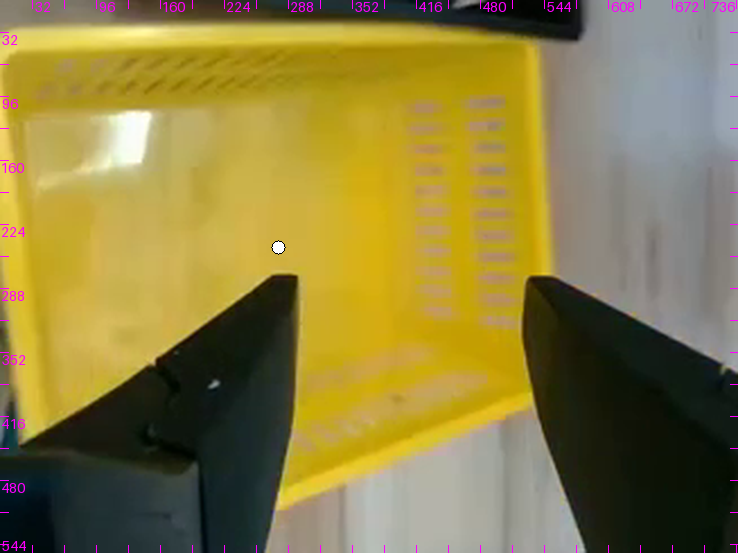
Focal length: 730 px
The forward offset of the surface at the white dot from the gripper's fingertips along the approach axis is 0.118 m.
